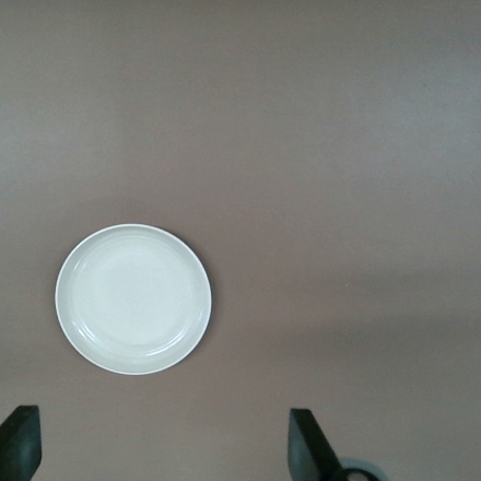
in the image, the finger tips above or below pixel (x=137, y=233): below
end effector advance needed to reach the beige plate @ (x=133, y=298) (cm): 39.3
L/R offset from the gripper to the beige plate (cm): 6.7 to the left
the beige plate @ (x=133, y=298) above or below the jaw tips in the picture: above
